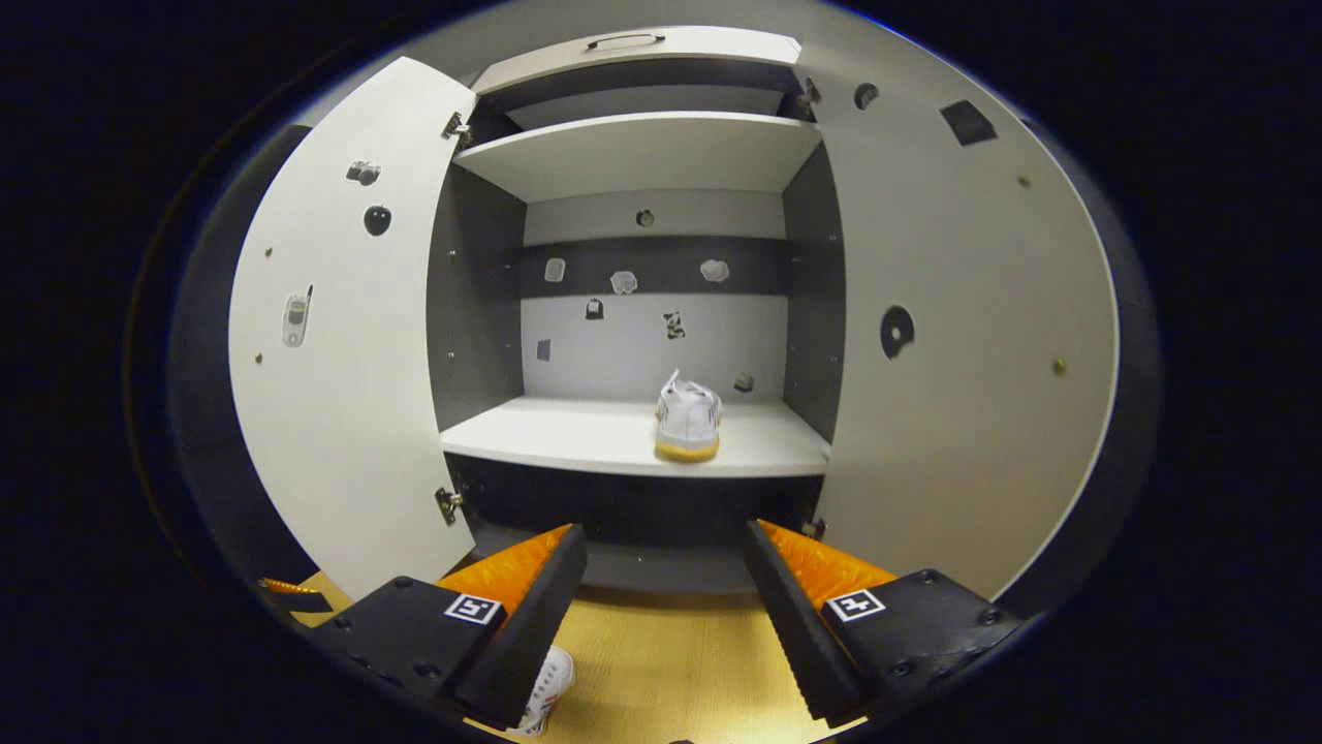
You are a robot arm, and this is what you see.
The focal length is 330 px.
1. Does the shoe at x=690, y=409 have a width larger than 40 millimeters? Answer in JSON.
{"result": true}
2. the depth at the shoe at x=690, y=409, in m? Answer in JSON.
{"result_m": 0.337}
